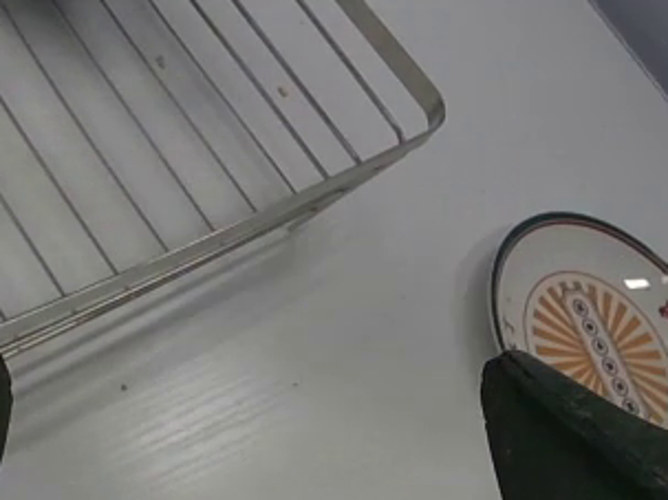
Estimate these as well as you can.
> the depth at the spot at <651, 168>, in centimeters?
Somewhere near 70.5 cm.
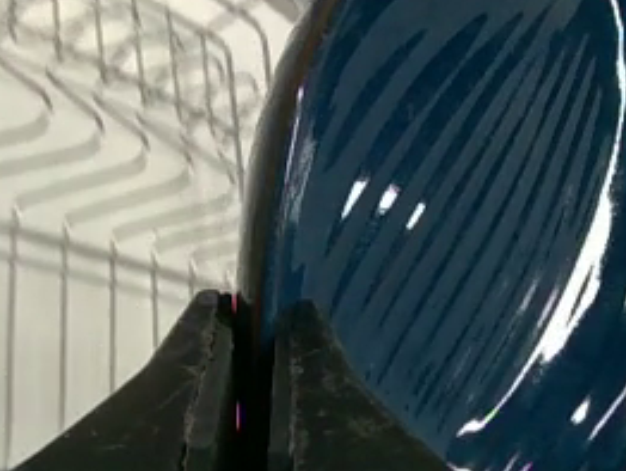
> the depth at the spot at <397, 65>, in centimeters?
Somewhere near 16.0 cm.
